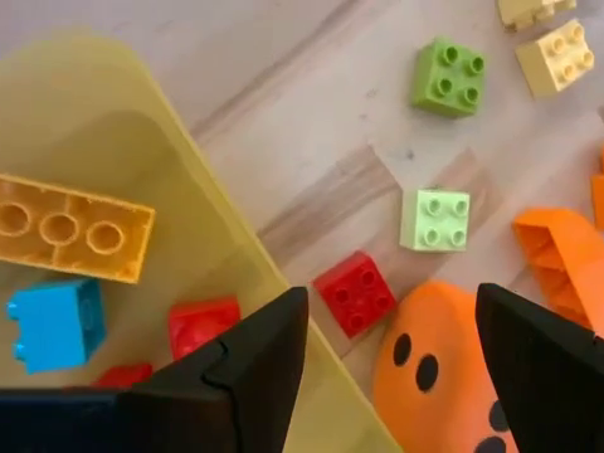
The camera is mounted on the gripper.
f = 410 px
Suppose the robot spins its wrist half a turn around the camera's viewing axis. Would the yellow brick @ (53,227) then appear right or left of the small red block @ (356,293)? Right.
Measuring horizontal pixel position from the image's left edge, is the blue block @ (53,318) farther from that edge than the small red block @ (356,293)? No.
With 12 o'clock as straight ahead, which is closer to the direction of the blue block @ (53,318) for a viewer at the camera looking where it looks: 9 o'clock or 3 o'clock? 9 o'clock.
